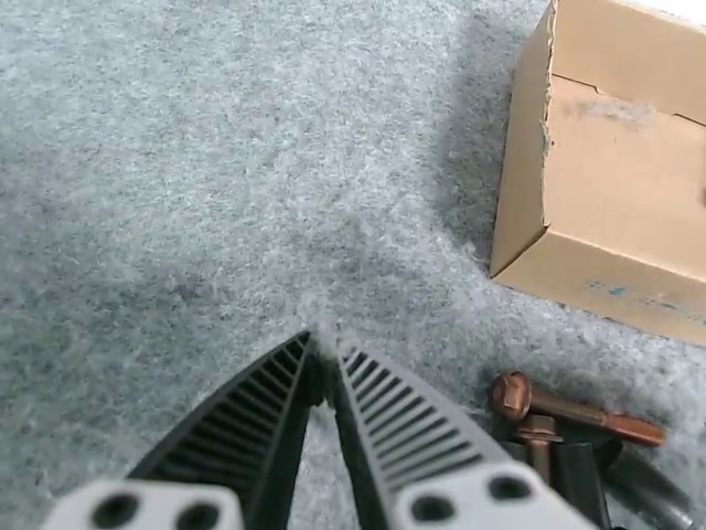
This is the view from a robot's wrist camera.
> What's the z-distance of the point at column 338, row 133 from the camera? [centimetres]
25.2 centimetres.
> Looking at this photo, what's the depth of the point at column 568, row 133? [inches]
10.9 inches.
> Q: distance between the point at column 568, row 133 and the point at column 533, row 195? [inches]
3.8 inches.
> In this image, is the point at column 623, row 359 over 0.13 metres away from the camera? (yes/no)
Yes.
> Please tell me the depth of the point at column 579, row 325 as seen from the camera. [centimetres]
22.7 centimetres.
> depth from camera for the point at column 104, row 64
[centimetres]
24.8 centimetres.
